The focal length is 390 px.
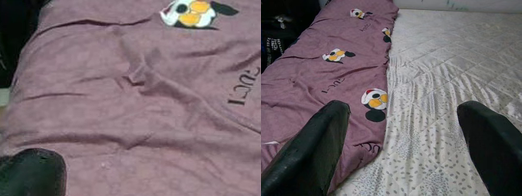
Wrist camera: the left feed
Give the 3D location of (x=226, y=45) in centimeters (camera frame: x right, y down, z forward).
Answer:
(14.4, -7.8, 59.5)

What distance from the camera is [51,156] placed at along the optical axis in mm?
95

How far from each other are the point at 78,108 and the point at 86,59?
108mm

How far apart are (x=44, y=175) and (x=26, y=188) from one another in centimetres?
1.1

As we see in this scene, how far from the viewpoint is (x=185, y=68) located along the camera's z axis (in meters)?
0.558

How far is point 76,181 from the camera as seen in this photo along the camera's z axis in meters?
0.427

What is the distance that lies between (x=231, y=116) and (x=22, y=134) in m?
0.259

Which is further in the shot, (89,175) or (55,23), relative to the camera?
(55,23)

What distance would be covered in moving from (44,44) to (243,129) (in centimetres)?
35.3

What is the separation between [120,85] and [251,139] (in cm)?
19.6

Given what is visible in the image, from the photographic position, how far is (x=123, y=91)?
536 millimetres

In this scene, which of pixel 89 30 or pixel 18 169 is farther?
pixel 89 30

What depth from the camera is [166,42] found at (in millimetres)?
613

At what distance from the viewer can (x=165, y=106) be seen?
501 millimetres

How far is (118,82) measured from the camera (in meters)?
0.551

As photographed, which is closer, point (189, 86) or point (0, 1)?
point (189, 86)

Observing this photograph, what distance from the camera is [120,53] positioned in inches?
23.52

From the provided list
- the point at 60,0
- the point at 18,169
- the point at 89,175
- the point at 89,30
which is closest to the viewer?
the point at 18,169

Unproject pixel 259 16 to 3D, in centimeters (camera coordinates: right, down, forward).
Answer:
(21.6, -13.5, 66.0)

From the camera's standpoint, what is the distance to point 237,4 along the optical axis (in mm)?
698

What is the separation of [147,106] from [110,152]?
0.282ft

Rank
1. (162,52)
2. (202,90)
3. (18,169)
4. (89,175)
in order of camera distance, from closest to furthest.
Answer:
(18,169) < (89,175) < (202,90) < (162,52)

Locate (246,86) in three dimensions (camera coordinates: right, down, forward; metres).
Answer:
(0.156, -0.016, 0.525)
